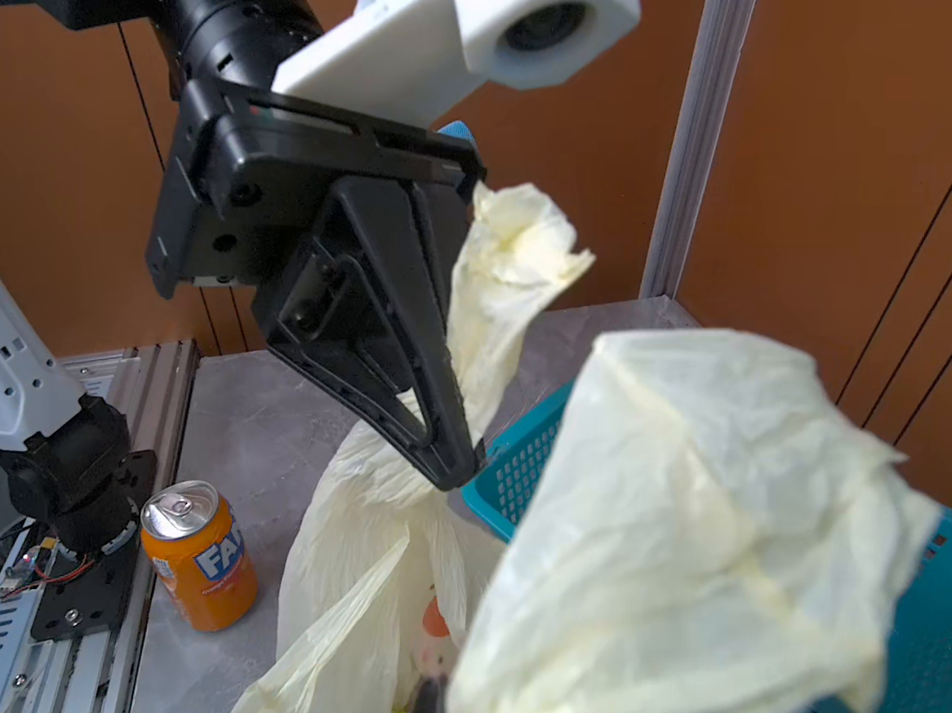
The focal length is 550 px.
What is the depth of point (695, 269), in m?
0.837
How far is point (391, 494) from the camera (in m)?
0.189
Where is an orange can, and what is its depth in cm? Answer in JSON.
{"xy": [192, 538], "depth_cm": 40.2}
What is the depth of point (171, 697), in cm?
43.1
